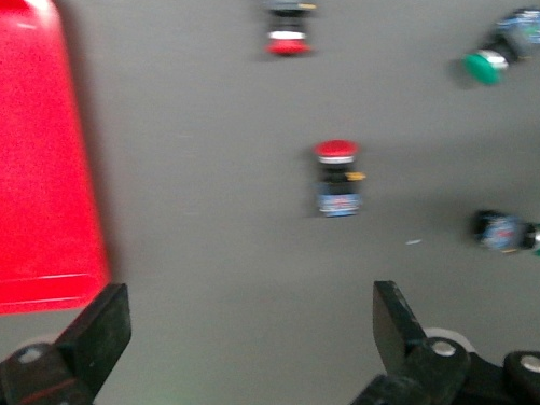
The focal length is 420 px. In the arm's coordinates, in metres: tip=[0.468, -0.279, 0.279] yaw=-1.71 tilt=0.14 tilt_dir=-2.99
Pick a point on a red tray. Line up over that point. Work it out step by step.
Red tray: at (18, 249)
Where the gripper would land: (258, 153)
Offset right in the image ≈ -0.263 m
Offset up in the image ≈ -0.099 m
Image right, in the arm's axes = (cos(yaw), sin(yaw)) = (cos(-1.71), sin(-1.71)) = (-0.139, -0.990)
Image up, in the arm's axes = (-sin(yaw), cos(yaw)) = (0.990, -0.139)
Move = offset right × image right + offset up × image up = -0.263 × (-0.139, -0.990) + (-0.099) × (0.990, -0.139) = (-0.061, 0.274) m
New position = tip + move = (0.468, -0.279) + (-0.061, 0.274) = (0.407, -0.005) m
Distance to move = √((-0.061)² + 0.274²) = 0.281 m
Lined up already (within 0.02 m)? 0.281 ≥ 0.02, so no
